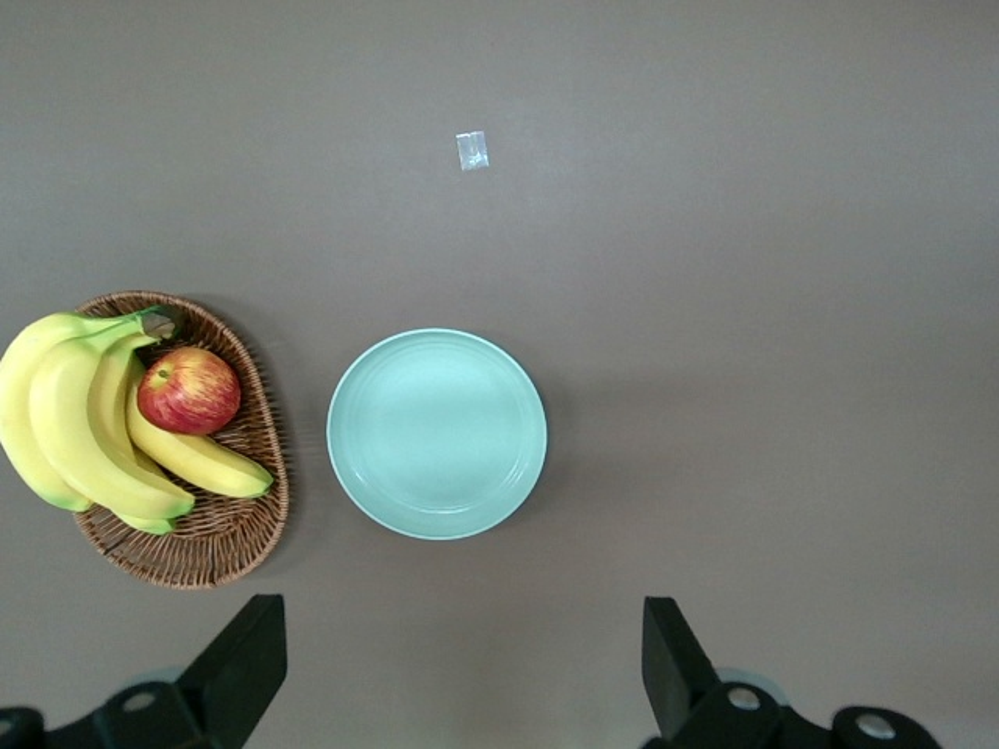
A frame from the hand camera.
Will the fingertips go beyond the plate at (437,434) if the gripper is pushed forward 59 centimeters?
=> Yep.
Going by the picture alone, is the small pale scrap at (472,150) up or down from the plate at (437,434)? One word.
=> Up.
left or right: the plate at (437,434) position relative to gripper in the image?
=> Left.
